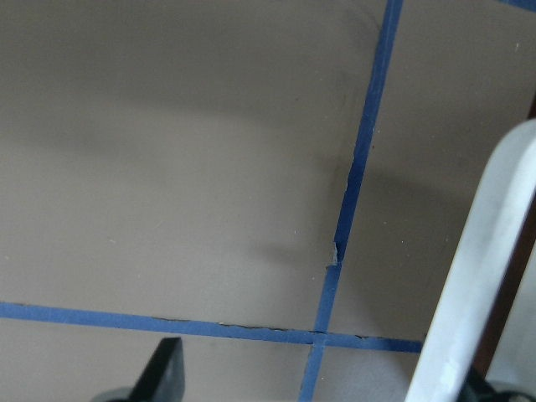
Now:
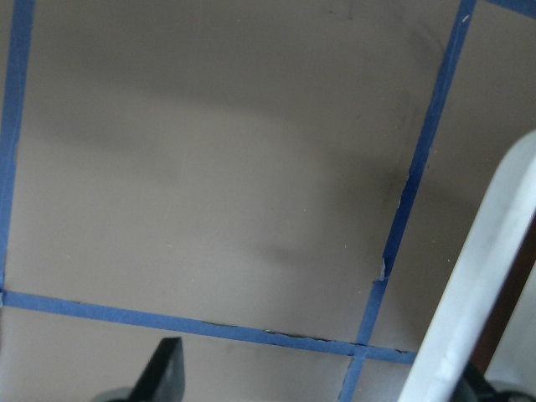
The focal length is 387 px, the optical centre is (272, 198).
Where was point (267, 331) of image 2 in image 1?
[221, 323]
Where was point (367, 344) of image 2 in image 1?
[325, 331]
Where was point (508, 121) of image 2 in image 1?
[452, 97]
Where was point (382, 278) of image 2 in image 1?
[335, 263]
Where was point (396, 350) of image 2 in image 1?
[356, 336]
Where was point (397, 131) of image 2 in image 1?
[338, 113]
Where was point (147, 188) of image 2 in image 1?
[84, 184]
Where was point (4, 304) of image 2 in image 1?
out of view
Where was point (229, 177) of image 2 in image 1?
[167, 168]
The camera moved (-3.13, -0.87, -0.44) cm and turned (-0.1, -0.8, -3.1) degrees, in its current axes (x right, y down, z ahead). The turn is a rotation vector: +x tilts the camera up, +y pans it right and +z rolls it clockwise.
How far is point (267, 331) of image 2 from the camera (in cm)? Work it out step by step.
Match in image 1: (221, 323)
Lens distortion: small
Corrected for the turn = (221, 323) rotated by (0.1, 0.8, 3.1) degrees = (220, 319)
Disparity in x = 220 - 267 = -47 px
Pixels from centre = 220 - 272 = -52 px
Depth = (focal length * move right - pixels from centre * move ahead) / disparity = (387 * (-3.13) - (-52) * (-0.44)) / (-47) = (-1211.31 - 22.88) / (-47) = -1234.19 / (-47) = 26.3 cm
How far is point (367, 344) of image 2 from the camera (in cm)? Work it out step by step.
Match in image 1: (325, 331)
Lens distortion: small
Corrected for the turn = (325, 331) rotated by (0.1, 0.8, 3.1) degrees = (323, 333)
Disparity in x = 323 - 367 = -44 px
Pixels from centre = 323 - 272 = 51 px
Depth = (focal length * move right - pixels from centre * move ahead) / disparity = (387 * (-3.13) - 51 * (-0.44)) / (-44) = (-1211.31 - (-22.44)) / (-44) = -1188.87 / (-44) = 27.0 cm
